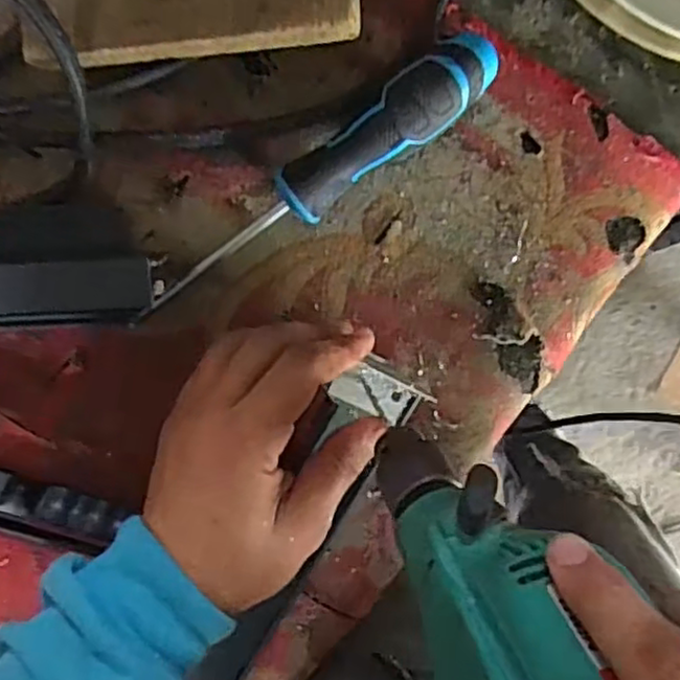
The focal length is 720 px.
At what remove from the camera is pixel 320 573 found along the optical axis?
14.76 inches

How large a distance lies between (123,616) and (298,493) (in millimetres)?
82

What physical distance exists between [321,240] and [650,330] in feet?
3.113

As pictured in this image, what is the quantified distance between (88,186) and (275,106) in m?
0.097

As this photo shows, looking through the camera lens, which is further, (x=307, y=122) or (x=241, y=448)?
(x=307, y=122)

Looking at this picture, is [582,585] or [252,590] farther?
[252,590]

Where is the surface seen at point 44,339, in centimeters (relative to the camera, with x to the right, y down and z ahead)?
(-15.0, 0.0, 36.3)

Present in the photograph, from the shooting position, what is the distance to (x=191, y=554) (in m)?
0.285

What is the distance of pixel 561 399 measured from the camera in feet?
3.804

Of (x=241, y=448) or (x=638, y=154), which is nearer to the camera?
(x=241, y=448)

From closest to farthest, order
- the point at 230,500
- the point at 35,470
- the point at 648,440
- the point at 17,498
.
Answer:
1. the point at 230,500
2. the point at 17,498
3. the point at 35,470
4. the point at 648,440

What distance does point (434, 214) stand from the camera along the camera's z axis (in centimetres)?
35.1

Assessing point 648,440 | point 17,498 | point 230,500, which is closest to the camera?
point 230,500

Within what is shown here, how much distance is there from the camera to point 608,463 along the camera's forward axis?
3.829 ft

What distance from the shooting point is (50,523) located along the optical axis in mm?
341

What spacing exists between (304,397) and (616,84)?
0.705ft

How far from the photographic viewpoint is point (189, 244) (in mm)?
357

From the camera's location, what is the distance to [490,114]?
0.344m

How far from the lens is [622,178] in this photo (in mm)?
344

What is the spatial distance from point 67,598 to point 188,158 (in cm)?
20.5

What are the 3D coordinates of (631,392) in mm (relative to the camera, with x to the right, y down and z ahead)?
(470, 85, 1155)

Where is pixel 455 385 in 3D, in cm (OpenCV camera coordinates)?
(5.8, 2.3, 36.2)

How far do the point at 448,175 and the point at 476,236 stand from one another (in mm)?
33
